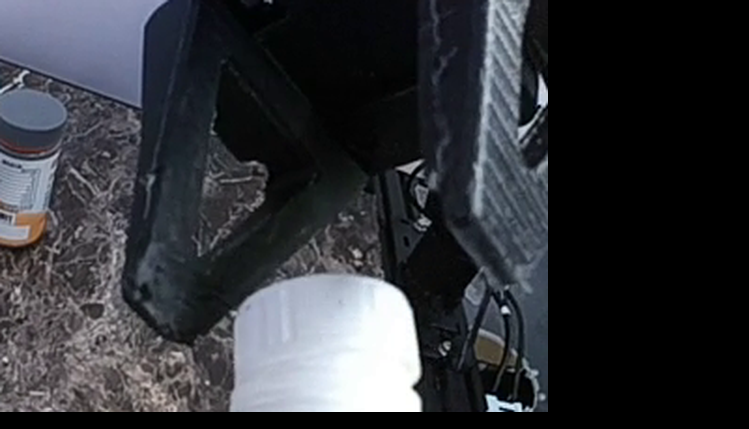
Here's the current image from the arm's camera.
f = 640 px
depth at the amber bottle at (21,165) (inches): 16.0
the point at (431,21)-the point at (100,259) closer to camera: point at (431,21)
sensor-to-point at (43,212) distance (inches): 17.7
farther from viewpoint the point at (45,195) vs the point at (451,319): point at (451,319)
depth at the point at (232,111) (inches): 5.8
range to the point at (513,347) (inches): 22.9
